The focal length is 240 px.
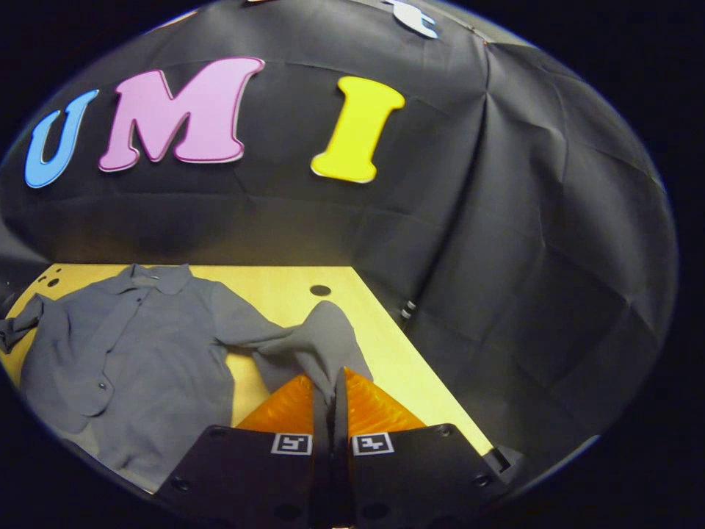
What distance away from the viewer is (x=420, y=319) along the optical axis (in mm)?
773

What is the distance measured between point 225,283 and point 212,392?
34.7cm

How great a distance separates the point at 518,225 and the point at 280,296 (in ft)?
2.218

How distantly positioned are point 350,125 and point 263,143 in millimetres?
200

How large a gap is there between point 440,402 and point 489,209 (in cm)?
57.8

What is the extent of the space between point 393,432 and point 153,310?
53.2 centimetres

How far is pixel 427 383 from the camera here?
35.6cm

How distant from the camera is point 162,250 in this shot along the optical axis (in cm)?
48.1

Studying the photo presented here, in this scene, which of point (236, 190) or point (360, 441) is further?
point (236, 190)

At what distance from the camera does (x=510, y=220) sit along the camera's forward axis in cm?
55.5

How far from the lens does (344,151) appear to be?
19.30 inches

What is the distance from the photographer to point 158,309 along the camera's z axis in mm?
372

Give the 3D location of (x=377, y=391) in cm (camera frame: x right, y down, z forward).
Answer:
(1.5, 7.7, 10.9)

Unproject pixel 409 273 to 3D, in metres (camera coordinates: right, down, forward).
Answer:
(0.191, 0.034, 0.773)

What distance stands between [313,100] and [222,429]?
1.886 ft

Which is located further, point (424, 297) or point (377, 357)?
point (424, 297)

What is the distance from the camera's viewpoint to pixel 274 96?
351 mm

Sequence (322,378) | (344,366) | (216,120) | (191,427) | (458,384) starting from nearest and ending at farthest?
(322,378) → (344,366) → (191,427) → (216,120) → (458,384)

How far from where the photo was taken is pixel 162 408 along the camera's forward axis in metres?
0.172

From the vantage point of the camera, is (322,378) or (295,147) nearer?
(322,378)

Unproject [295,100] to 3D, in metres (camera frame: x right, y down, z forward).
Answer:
(-0.106, -0.396, 0.373)

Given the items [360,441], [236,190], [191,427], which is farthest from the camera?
[236,190]

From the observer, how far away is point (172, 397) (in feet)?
0.648
